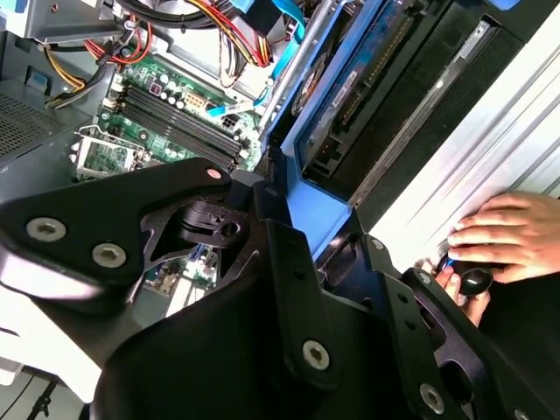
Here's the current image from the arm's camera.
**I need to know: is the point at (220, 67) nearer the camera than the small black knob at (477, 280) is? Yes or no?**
yes

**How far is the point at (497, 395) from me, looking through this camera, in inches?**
Somewhere near 3.2 inches.

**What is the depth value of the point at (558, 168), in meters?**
It's roughly 0.404 meters from the lens.

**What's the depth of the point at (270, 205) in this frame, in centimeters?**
It's about 11.2 centimeters away.

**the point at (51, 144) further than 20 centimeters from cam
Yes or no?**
yes

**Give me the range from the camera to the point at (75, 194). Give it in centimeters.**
7.5 centimeters.

